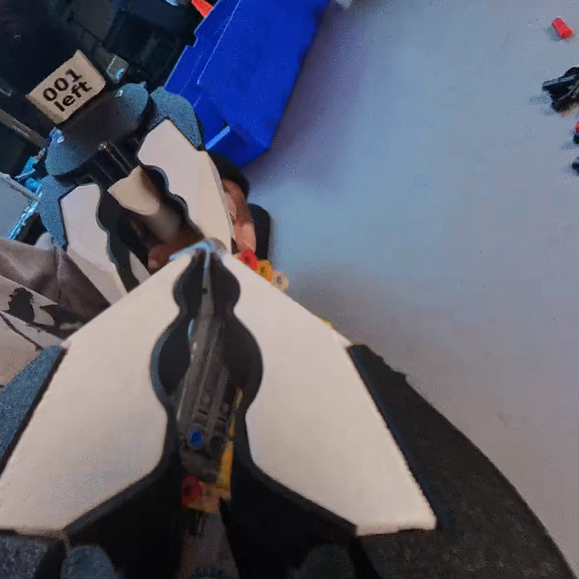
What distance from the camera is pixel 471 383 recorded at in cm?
20.0

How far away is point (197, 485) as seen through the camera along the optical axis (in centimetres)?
14.5

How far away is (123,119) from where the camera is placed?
0.248 metres

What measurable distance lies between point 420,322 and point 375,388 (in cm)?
15.3

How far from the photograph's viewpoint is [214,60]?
46.3 centimetres

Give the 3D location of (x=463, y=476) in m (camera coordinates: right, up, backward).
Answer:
(0.025, -0.028, -0.075)

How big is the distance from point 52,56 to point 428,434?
0.255 m

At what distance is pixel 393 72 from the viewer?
0.388m

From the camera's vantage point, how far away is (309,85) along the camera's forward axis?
515mm

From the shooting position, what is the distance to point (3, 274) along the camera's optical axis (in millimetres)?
393

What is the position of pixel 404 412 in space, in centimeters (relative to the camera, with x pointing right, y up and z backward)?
(1.8, -2.1, -8.4)

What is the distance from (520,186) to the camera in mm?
236

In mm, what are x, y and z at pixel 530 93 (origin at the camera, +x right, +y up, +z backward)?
(117, 99, -264)

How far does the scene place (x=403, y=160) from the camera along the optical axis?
1.039ft
